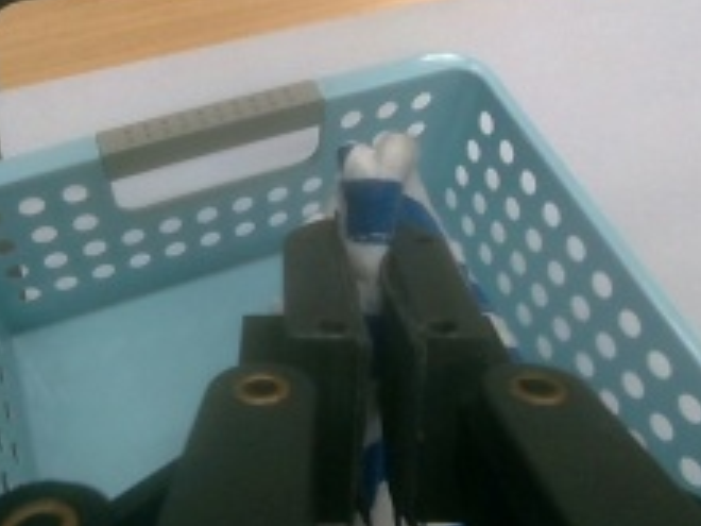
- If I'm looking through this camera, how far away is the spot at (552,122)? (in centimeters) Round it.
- Around 37 centimeters.
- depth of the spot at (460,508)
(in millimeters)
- It's 84 millimeters away.
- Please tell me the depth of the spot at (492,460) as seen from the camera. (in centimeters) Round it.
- I'd say 7 centimeters.
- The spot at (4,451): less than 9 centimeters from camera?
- No.
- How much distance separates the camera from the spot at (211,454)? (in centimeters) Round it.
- It's about 6 centimeters away.
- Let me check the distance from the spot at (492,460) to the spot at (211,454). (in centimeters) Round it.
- I'd say 3 centimeters.
